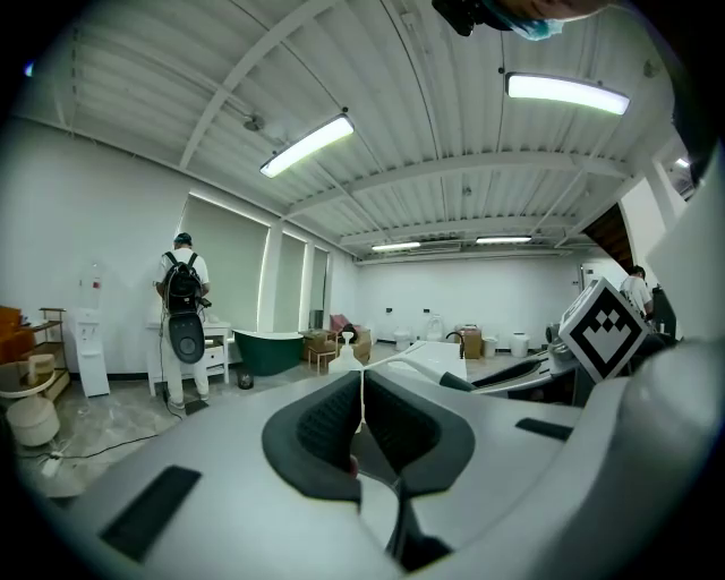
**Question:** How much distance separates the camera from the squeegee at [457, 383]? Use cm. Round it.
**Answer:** 19 centimeters

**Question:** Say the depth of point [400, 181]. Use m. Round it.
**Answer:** 2.12 meters

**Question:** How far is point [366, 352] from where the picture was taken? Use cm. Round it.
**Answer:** 337 centimeters

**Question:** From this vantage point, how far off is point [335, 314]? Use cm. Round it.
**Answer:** 504 centimeters

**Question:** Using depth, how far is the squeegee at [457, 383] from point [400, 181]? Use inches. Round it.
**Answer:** 100 inches

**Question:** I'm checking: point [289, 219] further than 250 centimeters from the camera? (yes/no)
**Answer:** yes

